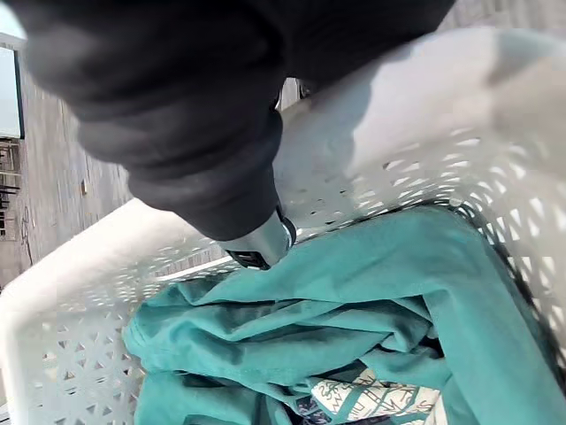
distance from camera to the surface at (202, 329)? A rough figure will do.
17cm
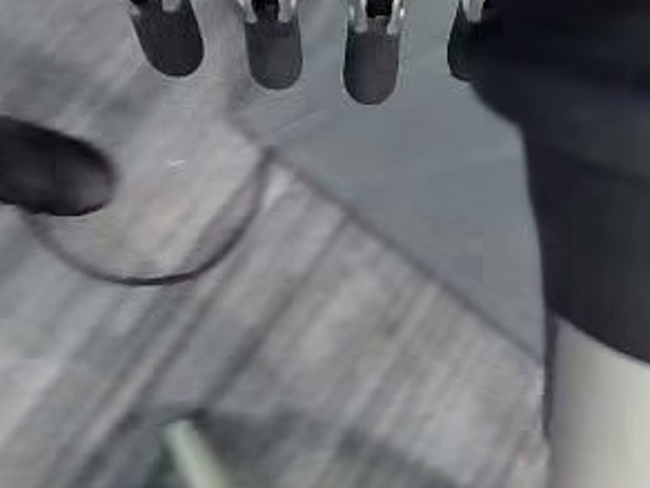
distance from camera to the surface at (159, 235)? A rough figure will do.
61cm
